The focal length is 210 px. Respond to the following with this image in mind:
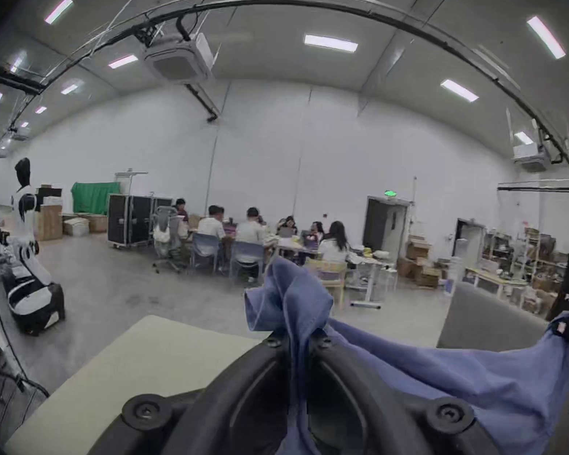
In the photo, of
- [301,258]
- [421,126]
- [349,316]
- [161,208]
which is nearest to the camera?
[349,316]

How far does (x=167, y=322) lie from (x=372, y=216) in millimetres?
6303

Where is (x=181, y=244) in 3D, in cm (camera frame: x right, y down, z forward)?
(-182.0, 27.9, 336.0)

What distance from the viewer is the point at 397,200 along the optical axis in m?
5.623

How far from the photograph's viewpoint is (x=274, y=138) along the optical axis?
5.644 metres

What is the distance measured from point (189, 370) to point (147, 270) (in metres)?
3.157

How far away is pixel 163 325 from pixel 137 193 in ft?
21.676

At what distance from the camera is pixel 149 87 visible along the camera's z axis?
5544 mm

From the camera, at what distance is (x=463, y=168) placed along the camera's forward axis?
17.936 feet

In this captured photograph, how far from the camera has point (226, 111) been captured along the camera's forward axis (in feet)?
18.440

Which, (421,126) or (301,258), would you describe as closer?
(301,258)

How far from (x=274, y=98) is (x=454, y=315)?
6.610m

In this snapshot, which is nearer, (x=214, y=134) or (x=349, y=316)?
(x=349, y=316)

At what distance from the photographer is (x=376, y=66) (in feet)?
12.775

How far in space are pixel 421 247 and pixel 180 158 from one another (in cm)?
770.2

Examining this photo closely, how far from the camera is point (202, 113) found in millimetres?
5635

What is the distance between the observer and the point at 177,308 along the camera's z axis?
2.160 meters

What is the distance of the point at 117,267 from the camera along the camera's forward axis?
9.728 ft

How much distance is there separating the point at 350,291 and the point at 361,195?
3135 millimetres

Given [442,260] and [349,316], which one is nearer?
[349,316]

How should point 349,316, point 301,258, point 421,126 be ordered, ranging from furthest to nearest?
point 421,126, point 301,258, point 349,316

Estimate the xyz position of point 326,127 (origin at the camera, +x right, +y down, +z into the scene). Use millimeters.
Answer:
(1181, -2956, 5578)

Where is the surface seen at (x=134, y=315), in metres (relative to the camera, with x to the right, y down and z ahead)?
(-1.668, 0.926, 1.763)
